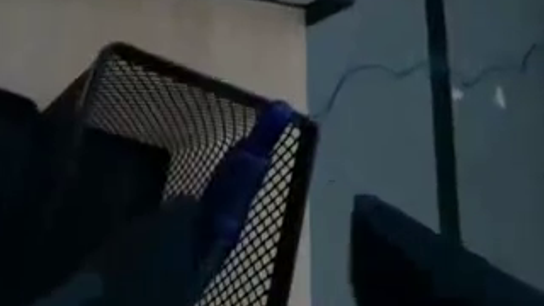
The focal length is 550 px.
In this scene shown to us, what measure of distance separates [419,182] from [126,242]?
1.432m

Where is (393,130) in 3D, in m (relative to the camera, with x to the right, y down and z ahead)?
(0.302, -0.060, 1.428)

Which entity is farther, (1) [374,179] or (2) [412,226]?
(1) [374,179]

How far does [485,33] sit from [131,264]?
5.686 feet

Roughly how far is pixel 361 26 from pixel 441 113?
33.0 centimetres

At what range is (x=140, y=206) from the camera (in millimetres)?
189

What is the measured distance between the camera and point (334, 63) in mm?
1346

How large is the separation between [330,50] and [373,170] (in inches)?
12.24

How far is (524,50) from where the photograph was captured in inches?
67.80

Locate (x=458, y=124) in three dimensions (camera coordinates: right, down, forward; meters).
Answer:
(0.499, -0.079, 1.549)

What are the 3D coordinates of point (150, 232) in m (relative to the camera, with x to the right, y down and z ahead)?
(-0.018, 0.012, 0.082)

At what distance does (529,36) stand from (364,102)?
700 millimetres

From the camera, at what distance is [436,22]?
154.5cm

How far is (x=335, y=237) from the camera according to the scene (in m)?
1.304

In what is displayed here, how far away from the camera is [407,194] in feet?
4.696

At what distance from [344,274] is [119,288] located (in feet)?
4.212

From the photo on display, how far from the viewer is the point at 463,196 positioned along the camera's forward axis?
1.533 m

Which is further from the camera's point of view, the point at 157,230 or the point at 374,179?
the point at 374,179

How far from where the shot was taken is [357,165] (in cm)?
135.9

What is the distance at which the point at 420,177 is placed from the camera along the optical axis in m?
1.461
